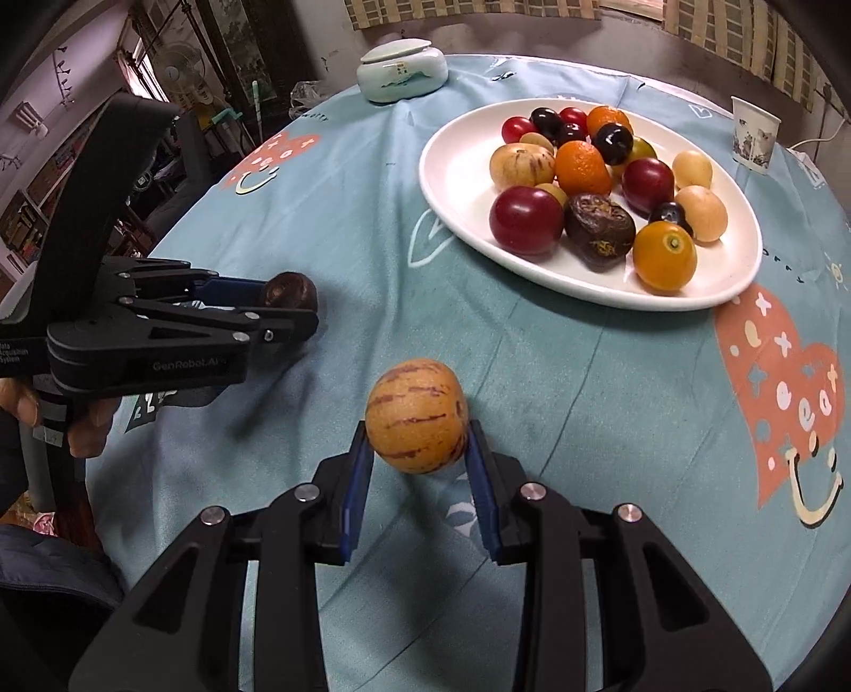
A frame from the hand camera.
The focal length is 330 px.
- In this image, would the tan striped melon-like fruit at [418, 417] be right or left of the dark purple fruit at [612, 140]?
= left
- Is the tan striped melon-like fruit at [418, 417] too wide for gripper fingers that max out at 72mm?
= no
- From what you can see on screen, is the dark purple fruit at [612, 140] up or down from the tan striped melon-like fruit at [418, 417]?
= up
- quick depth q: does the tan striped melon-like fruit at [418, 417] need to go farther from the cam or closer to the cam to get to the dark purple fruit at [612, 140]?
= farther
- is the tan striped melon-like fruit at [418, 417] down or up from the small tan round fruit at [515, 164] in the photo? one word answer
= down
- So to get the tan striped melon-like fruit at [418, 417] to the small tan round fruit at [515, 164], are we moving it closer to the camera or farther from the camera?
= farther
